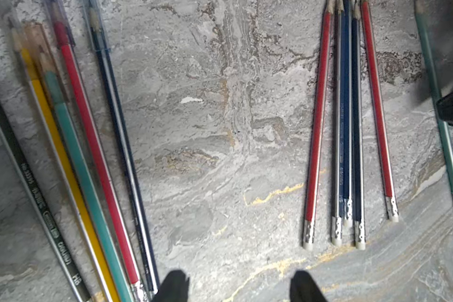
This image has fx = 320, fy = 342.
In the image from the wrist camera, what shift lines the gripper up on the red pencil at pixel (365, 6) (centimeters)? No need to be exact.
Answer:
right 10 cm; up 4 cm
How far is the red pencil at pixel (365, 6) beyond where the jaws currently end, along the gripper axis (centimeters)? No need to be exact.
Answer:
around 21 cm
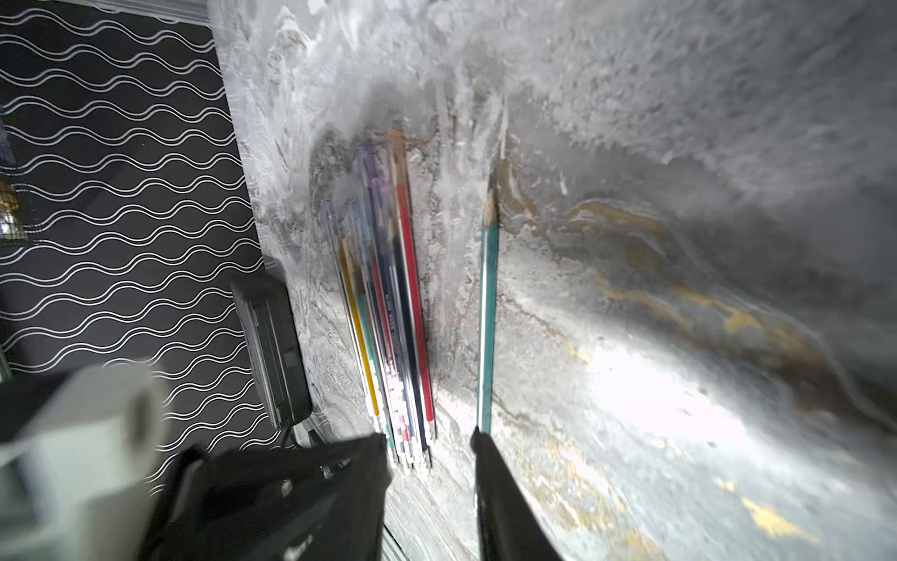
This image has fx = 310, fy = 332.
In the image from the wrist camera, what shift lines the gripper up on the teal pencil at pixel (490, 215) (centimeters)? No need to be exact.
Answer:
right 2 cm; up 5 cm
How far is the teal pencil at pixel (490, 215) beyond where the jaws currently end, along the gripper axis (centimeters)? No need to be exact.
Answer:
around 8 cm
